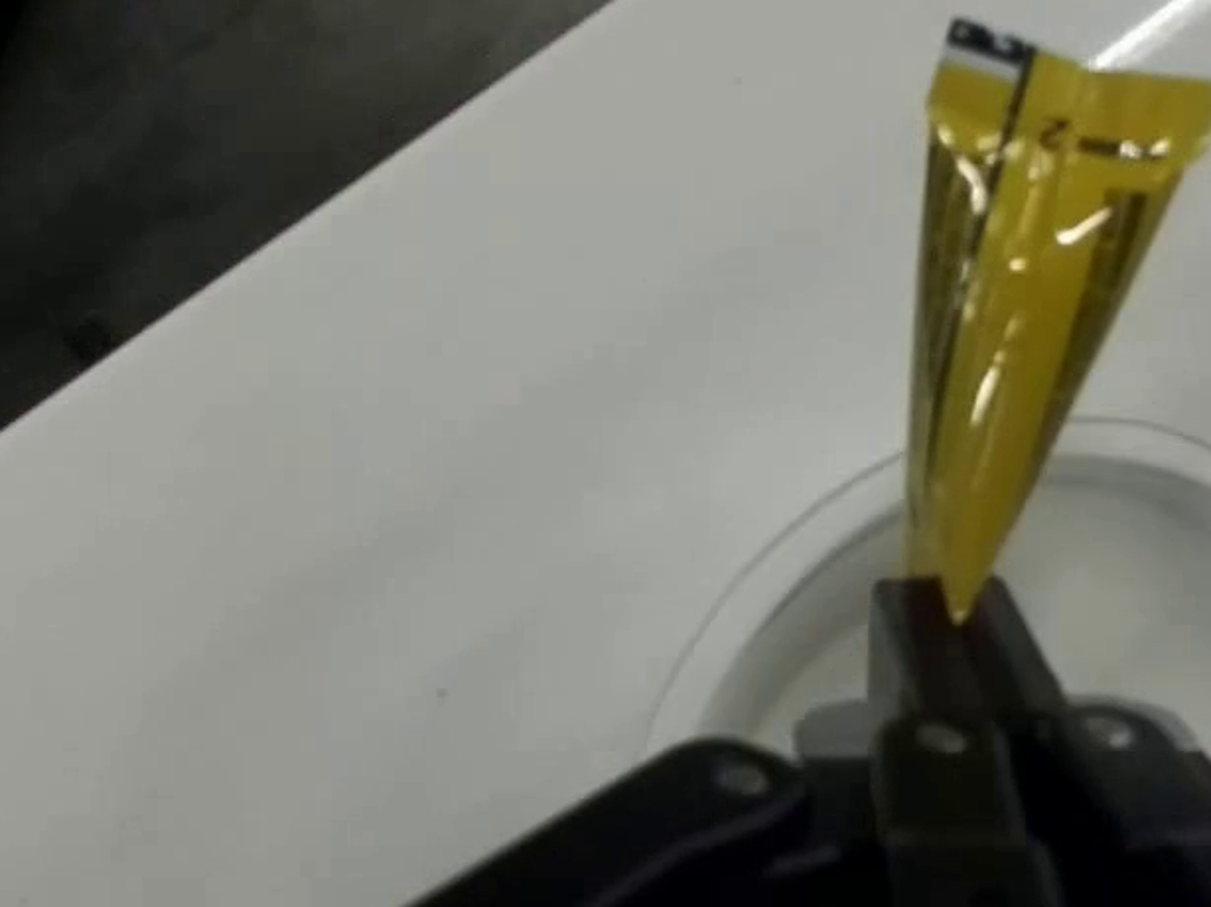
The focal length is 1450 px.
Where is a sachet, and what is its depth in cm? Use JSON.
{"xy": [1046, 269], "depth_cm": 14.2}
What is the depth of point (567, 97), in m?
0.262
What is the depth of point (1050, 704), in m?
0.138
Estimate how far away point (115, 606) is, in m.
0.248
